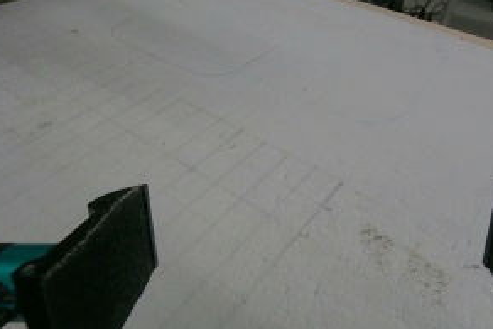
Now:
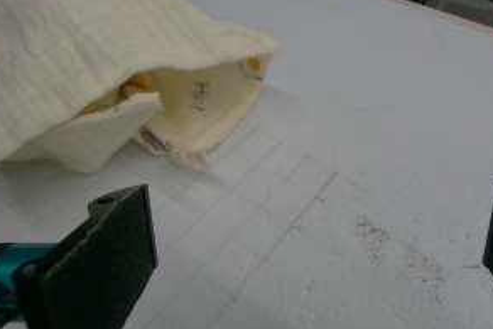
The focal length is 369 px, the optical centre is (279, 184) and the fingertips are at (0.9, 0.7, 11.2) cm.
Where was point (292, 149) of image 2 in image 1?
[300, 160]
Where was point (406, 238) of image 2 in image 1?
[409, 245]
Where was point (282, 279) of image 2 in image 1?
[290, 283]
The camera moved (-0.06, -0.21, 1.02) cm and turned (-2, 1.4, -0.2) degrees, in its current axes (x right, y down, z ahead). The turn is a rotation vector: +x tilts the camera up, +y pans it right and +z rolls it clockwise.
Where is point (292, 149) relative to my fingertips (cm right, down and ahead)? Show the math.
In image 1: (300, 160)
Lens distortion: small
Corrected for the turn = (300, 160) rotated by (2, -1.4, 0.2) degrees = (291, 147)
Shift in y = 147 - 149 = -2 px, too small to triangulate
Depth by eye ≈ 22.3 cm
Right of the camera = (x - centre x) × depth / focal length = (292 - 279) × 22.3 / 369 = 0.8 cm
Down from the camera = (y - centre y) × depth / focal length = (149 - 184) × 22.3 / 369 = -2.1 cm
Offset = (right, down, depth) - fingertips = (0.8, -2.1, 22.3) - (0.9, 0.7, 11.2) = (-0.1, -2.8, 11.1) cm
If I closed now, would that point be between the fingertips? no
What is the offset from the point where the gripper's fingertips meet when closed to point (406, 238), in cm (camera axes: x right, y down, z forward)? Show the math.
In image 1: (409, 245)
Lens distortion: small
Corrected for the turn = (409, 245) rotated by (2, -1.4, 0.2) degrees = (398, 232)
Shift in x = 398 - 406 = -8 px, too small to triangulate
Depth by eye ≈ 18.6 cm
Right of the camera = (x - centre x) × depth / focal length = (406 - 279) × 18.6 / 369 = 6.4 cm
Down from the camera = (y - centre y) × depth / focal length = (238 - 184) × 18.6 / 369 = 2.7 cm
Offset = (right, down, depth) - fingertips = (6.4, 2.7, 18.6) - (0.9, 0.7, 11.2) = (5.5, 2.0, 7.4) cm
If I closed now, would that point be between the fingertips? no
